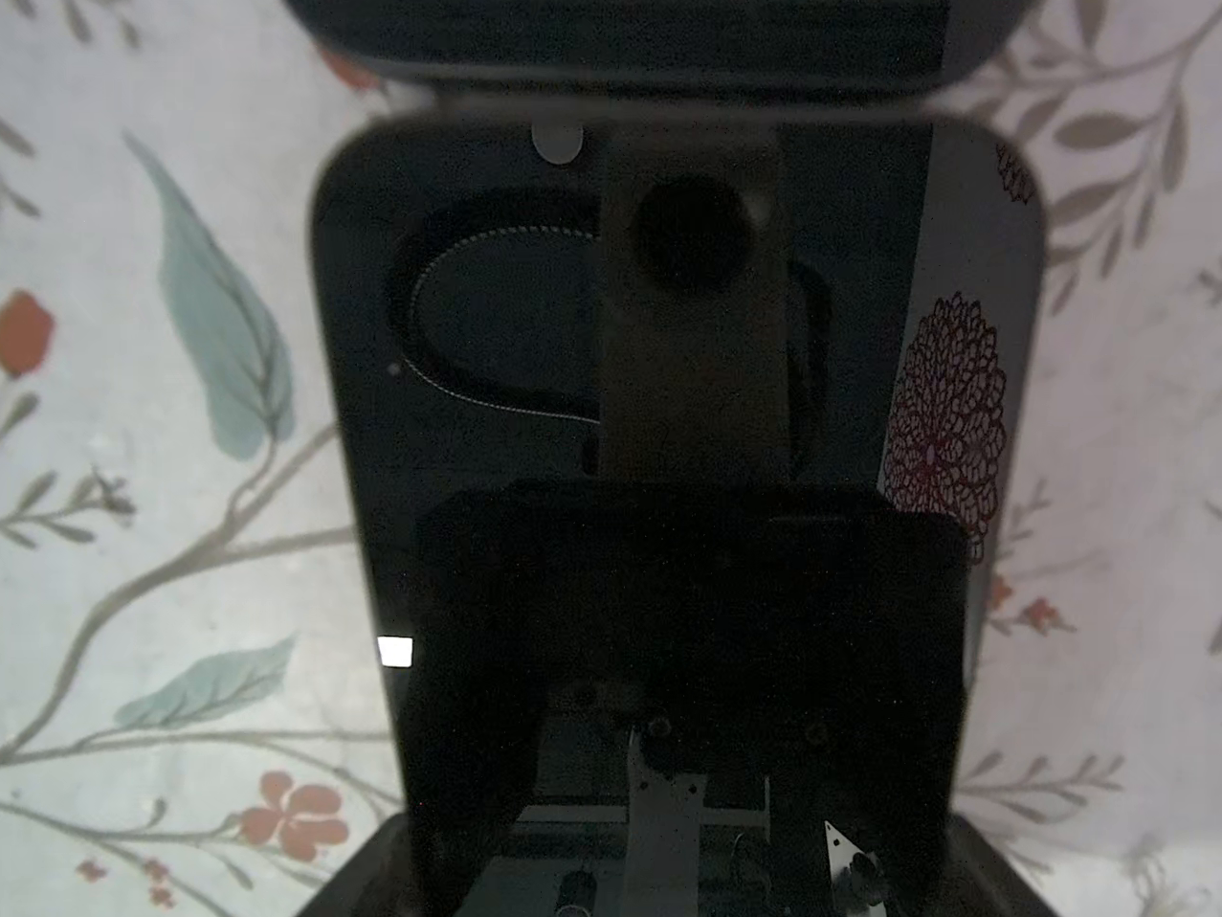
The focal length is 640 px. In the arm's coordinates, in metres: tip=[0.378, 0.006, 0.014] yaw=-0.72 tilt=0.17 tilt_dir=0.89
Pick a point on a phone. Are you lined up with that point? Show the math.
Phone: pixel (661, 403)
Spot straight below the gripper: (671, 849)
Gap right in the image ≈ -0.001 m
Gap up in the image ≈ 0.063 m
Image right, in the arm's axes = (cos(yaw), sin(yaw)) = (cos(-0.72), sin(-0.72)) = (0.752, -0.659)
Image up, in the arm's axes = (-sin(yaw), cos(yaw)) = (0.659, 0.752)
Move = gap right × image right + gap up × image up = -0.001 × (0.752, -0.659) + 0.063 × (0.659, 0.752) = (0.041, 0.048) m
Goal = tip + move = (0.378, 0.006) + (0.041, 0.048) = (0.419, 0.054) m
Distance to move = √(0.041² + 0.048²) = 0.063 m
Lined up (within 0.02 m)? 0.063 ≥ 0.02, so no
